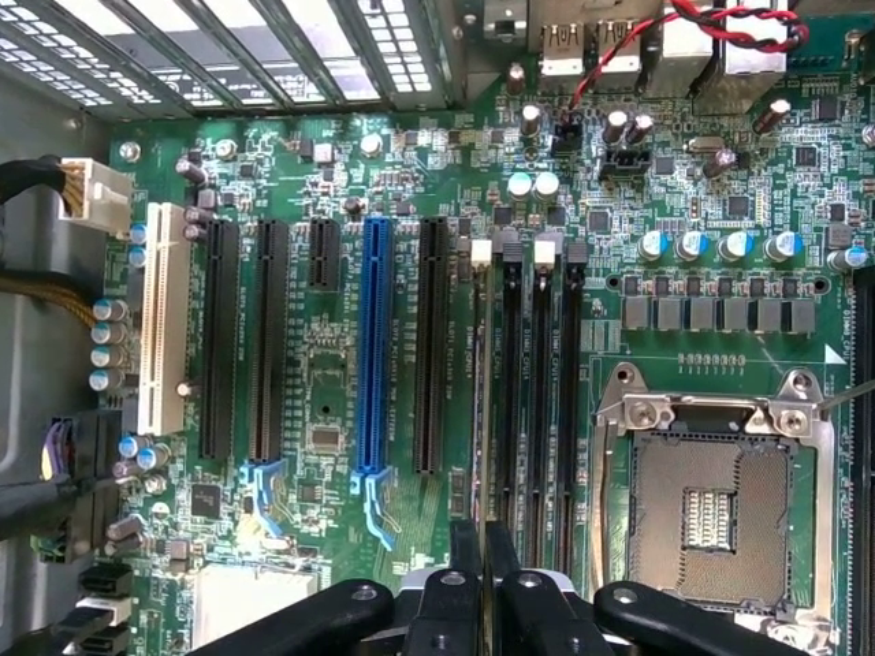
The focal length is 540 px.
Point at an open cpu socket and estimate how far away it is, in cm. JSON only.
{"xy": [711, 511], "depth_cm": 18.0}
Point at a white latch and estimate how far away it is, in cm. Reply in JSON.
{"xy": [479, 253], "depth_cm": 17.7}
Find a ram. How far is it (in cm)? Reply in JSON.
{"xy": [479, 410], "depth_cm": 19.1}
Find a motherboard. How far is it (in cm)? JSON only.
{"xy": [328, 410], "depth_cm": 20.2}
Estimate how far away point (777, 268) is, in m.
0.180
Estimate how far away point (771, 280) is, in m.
0.180
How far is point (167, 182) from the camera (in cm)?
21.4
